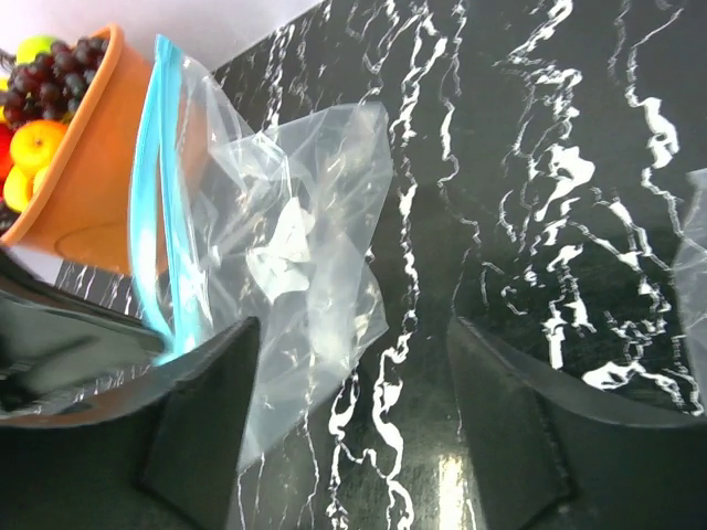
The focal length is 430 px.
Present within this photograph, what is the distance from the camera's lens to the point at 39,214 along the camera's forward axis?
1.357 feet

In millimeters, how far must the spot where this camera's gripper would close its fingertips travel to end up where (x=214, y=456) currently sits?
63

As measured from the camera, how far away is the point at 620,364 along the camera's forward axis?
9.25 inches

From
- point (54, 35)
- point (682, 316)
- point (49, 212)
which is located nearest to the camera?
point (682, 316)

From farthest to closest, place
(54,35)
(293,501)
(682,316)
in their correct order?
(54,35), (293,501), (682,316)

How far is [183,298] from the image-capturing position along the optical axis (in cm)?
23.9

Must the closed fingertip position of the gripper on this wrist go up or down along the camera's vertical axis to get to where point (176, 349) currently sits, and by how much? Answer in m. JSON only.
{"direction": "down", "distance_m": 0.025}

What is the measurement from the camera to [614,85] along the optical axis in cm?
29.2

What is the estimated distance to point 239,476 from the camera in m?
0.363

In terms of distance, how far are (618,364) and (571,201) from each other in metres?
0.108

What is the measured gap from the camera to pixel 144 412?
7.2cm

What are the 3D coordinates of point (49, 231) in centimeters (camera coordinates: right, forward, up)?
(-31.1, 43.1, 3.9)

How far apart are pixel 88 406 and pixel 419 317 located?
0.856 ft

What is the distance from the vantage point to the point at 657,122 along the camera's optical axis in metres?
0.268

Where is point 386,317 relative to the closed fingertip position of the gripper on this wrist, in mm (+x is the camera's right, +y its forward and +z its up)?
(24, 186, -18)

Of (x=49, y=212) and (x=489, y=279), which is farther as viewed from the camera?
(x=49, y=212)

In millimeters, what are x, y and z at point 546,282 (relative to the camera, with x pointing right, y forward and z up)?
(120, 274, -8)

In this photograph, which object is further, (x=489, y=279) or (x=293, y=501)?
(x=293, y=501)

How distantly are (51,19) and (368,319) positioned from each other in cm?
66.1

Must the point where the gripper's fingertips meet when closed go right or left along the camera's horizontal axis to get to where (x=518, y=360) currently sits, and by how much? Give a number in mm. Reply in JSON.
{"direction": "right", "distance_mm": 40}

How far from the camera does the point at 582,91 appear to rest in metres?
0.305

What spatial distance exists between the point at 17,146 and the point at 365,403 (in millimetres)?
471

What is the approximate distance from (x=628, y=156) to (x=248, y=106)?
1.537ft

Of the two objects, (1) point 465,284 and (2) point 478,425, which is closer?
(2) point 478,425

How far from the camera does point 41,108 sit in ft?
1.659

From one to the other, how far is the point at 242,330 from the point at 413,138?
299 millimetres

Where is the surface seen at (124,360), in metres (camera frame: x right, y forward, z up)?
(-0.128, 0.235, -0.050)
